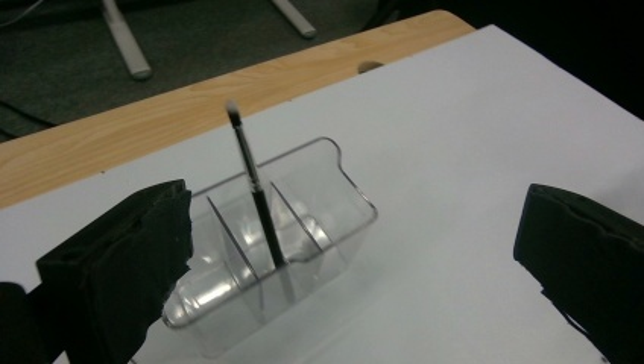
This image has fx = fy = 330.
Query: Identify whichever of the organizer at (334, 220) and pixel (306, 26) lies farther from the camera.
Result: pixel (306, 26)
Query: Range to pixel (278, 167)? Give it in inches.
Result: 8.0
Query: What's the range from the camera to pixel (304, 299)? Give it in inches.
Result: 10.0
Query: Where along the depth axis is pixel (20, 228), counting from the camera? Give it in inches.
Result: 10.1
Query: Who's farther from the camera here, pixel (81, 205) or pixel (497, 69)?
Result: pixel (497, 69)
